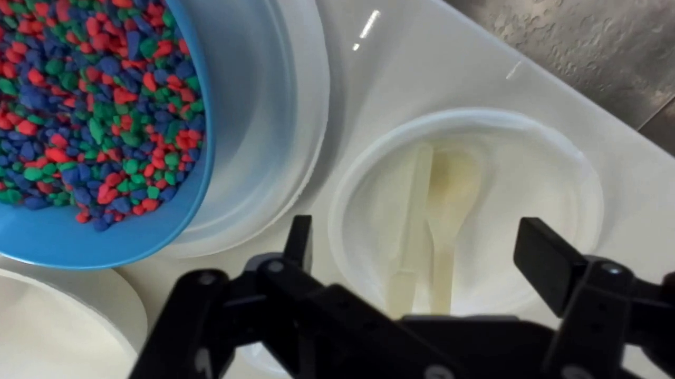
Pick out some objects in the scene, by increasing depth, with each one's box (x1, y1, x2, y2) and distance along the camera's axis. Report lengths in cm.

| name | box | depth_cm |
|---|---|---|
| colored gravel | [0, 0, 205, 231] | 17.4 |
| white plate | [160, 0, 330, 258] | 19.2 |
| blue bowl | [0, 0, 215, 270] | 19.7 |
| white plate | [328, 109, 603, 315] | 21.1 |
| white plastic spoon | [426, 150, 481, 314] | 21.8 |
| white plate | [0, 258, 147, 379] | 30.7 |

